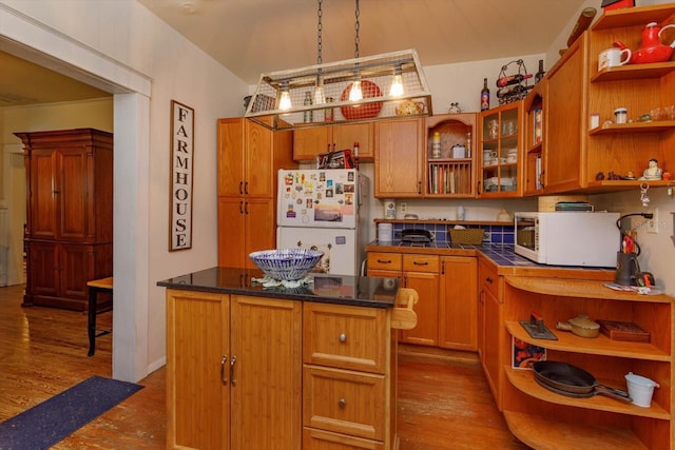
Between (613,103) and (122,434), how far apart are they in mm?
3134

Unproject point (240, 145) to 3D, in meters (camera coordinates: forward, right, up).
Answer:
(3.41, -0.96, 0.79)

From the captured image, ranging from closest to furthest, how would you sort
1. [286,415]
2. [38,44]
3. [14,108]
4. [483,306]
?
[286,415], [38,44], [483,306], [14,108]

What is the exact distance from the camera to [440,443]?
1893 millimetres

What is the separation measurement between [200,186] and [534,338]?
9.58ft

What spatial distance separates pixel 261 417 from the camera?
1.53 meters

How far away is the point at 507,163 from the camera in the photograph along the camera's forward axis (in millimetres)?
2945

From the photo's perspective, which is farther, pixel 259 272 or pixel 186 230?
pixel 186 230

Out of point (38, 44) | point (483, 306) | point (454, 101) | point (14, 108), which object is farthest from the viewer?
point (14, 108)

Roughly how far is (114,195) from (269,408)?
6.51ft

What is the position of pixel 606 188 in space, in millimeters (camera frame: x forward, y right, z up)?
(1806, 1420, 195)

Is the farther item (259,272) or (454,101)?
(454,101)

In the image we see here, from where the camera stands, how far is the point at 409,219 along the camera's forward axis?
352 cm

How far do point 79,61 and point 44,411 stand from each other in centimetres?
218

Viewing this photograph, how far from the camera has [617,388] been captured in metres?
1.82

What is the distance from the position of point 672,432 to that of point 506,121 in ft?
7.55

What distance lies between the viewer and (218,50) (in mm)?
3186

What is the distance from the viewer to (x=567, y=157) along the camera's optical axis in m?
1.92

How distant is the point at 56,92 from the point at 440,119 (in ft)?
15.2

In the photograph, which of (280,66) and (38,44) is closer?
(38,44)

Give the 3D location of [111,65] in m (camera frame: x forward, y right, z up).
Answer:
(2.30, -1.52, 1.07)

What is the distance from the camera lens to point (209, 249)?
3408 mm

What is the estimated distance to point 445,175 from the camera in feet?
10.9
